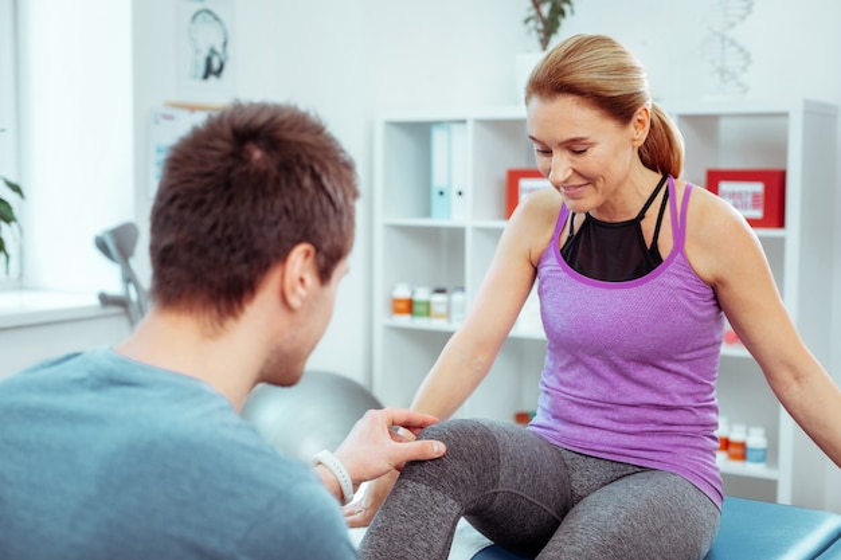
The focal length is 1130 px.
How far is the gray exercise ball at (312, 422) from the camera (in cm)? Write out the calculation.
Edge pixels: (276, 448), (353, 380)
Actual size ~ 24.6 cm
Apparent size = sqrt((353 - 276)**2 + (448 - 380)**2) = 103 px
Distance from the camera = focal length * actual size / apparent size = 1130 * 24.6 / 103 = 269.9 cm
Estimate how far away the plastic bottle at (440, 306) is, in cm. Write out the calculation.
Edge pixels: (439, 287), (439, 320)
Actual size ~ 9.0 cm
Apparent size = 320 - 287 = 33 px
Distance from the camera = focal length * actual size / apparent size = 1130 * 9.0 / 33 = 308.2 cm
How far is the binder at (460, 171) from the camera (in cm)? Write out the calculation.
Edge pixels: (459, 122), (460, 219)
Actual size ~ 25.6 cm
Apparent size = sqrt((460 - 459)**2 + (219 - 122)**2) = 97 px
Distance from the camera = focal length * actual size / apparent size = 1130 * 25.6 / 97 = 298.2 cm
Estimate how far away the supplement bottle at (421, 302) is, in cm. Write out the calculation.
Edge pixels: (422, 286), (420, 318)
Actual size ~ 8.7 cm
Apparent size = sqrt((422 - 420)**2 + (318 - 286)**2) = 32 px
Distance from the camera = focal length * actual size / apparent size = 1130 * 8.7 / 32 = 307.2 cm
